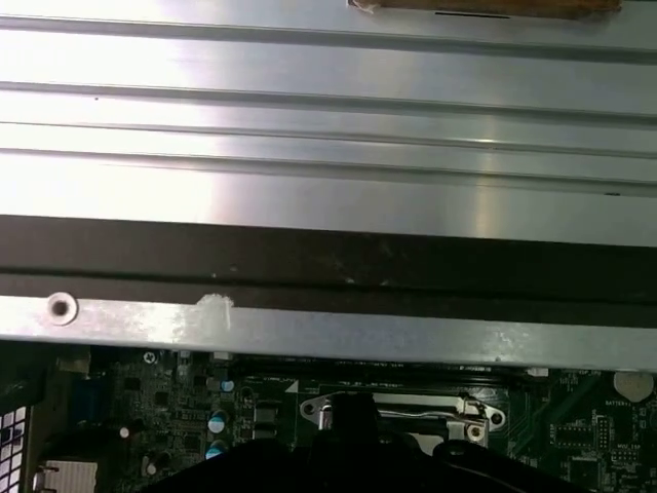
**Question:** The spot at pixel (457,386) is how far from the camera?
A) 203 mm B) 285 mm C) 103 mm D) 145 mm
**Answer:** A

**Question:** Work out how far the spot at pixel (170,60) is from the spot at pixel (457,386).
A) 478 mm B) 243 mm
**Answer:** B

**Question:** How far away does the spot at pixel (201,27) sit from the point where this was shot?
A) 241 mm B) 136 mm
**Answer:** A

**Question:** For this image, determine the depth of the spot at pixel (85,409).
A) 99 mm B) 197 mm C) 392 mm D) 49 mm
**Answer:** B

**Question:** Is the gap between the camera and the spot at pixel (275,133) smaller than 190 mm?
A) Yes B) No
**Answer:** B

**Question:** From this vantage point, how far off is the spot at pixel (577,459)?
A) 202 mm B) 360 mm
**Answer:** A

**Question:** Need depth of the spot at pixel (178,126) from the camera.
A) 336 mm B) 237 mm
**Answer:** B

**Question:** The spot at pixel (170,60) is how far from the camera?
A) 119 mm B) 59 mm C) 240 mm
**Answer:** C

